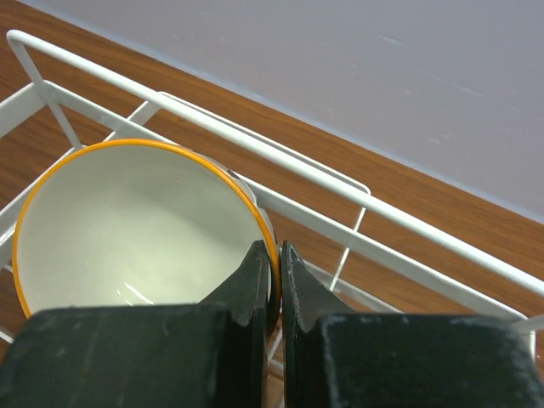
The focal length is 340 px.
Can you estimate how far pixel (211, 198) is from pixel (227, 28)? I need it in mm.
218 millimeters
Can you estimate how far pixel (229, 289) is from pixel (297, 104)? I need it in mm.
263 millimeters
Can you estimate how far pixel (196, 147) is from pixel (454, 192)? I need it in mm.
238 millimeters
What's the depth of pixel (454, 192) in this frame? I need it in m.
0.306 meters
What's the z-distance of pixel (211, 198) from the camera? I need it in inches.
5.5 inches
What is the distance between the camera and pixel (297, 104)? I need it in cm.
32.2 centimeters
